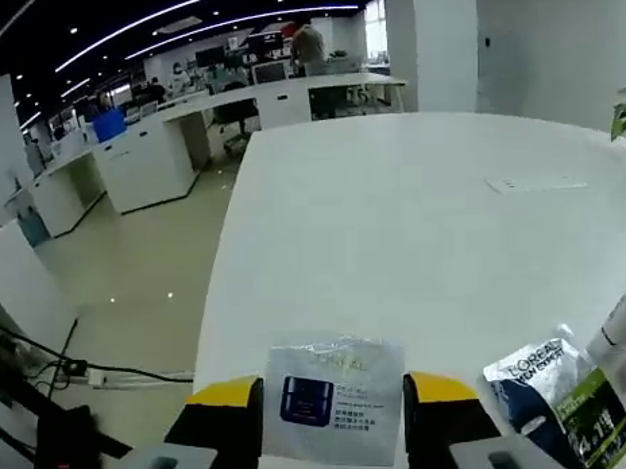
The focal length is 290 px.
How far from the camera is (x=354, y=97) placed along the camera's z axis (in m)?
2.655

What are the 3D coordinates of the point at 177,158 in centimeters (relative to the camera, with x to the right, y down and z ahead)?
(-113.0, -64.1, 212.8)

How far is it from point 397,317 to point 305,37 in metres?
3.645

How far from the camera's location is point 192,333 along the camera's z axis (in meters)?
1.124

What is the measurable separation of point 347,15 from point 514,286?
18.443 feet

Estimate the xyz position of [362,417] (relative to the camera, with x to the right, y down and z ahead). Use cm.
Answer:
(1.8, 6.8, 8.9)

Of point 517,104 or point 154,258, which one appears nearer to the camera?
point 154,258

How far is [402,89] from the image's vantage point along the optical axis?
92.32 inches

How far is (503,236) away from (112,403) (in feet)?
4.647

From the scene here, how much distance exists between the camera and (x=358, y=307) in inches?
9.99

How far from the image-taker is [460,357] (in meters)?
0.193

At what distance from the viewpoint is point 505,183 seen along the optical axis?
41.1 centimetres

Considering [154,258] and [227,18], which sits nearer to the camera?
[154,258]

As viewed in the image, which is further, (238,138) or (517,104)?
(238,138)

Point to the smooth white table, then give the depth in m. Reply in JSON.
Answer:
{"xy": [422, 231], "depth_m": 0.333}

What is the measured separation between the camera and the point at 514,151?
0.541 meters

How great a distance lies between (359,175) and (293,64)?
10.548ft

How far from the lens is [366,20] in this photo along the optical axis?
3.994m
